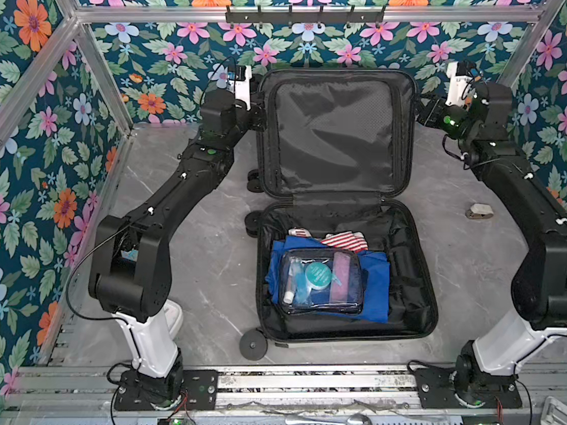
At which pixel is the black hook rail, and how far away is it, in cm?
(258, 16), 93.1 cm
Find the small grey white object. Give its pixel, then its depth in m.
(474, 211), 0.990 m
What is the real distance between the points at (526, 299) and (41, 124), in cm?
99.7
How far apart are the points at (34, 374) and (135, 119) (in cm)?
74.6
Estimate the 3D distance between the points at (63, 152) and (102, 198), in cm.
21.3
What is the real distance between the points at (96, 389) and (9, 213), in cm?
40.5
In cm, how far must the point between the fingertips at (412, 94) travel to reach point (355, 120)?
14.1
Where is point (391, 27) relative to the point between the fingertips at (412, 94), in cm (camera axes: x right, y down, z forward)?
-0.7, -20.8, 14.6
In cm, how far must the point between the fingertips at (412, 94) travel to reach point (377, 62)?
27.3
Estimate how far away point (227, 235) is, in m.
0.977
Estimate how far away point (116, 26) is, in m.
0.980
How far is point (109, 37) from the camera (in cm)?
100.7
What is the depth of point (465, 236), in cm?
97.9
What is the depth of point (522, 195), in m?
0.551
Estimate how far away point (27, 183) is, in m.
0.831
